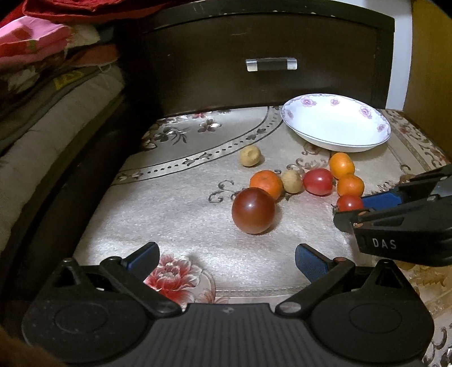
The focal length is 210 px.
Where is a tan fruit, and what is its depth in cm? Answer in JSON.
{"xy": [250, 154], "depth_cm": 25.3}
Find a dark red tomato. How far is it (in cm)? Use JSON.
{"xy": [317, 181], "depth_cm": 20.5}
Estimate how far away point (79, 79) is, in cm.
22.1
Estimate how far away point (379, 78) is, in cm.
29.5
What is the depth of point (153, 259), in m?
0.12
